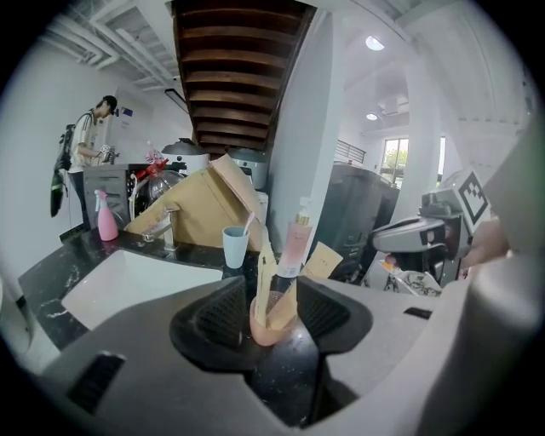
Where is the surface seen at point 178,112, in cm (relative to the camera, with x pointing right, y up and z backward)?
(-239.4, 262.9, -230.7)

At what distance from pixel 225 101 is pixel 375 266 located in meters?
2.414

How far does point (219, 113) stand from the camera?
1592 millimetres

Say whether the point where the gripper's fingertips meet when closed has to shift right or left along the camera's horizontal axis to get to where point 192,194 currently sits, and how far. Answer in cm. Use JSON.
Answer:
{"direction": "left", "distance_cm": 27.0}

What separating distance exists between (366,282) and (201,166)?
1.840 m

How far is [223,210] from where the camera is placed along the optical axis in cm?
41.7

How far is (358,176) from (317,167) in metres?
0.341

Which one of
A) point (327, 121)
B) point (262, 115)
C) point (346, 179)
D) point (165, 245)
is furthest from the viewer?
point (262, 115)

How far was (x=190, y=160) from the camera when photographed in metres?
1.156

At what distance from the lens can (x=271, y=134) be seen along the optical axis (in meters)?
2.198

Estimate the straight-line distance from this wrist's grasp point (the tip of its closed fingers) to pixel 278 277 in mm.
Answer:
323

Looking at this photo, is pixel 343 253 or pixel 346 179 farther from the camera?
pixel 343 253

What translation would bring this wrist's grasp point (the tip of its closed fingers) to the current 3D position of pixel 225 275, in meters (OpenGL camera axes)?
(-0.151, -0.130, -0.248)

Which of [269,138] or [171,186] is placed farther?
[269,138]

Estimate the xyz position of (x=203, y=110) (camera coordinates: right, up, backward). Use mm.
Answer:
(-1061, 1641, -1524)

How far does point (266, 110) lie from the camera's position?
1.569 meters

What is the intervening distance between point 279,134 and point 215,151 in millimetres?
1345

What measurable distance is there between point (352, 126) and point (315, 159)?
299.7 centimetres

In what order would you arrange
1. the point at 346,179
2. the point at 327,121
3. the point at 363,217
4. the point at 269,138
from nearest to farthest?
the point at 327,121, the point at 346,179, the point at 363,217, the point at 269,138

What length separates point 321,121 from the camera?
0.626m

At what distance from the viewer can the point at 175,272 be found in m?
0.335

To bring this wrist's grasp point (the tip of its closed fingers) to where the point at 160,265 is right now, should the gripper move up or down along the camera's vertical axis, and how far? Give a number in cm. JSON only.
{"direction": "down", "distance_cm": 11.5}

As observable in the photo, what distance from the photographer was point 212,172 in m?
0.353

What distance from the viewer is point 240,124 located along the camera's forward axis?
1896 mm

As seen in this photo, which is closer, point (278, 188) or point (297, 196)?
point (297, 196)

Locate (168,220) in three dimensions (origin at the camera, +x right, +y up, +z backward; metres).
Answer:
(-0.348, -0.016, -0.361)

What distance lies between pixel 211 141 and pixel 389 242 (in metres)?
2.797
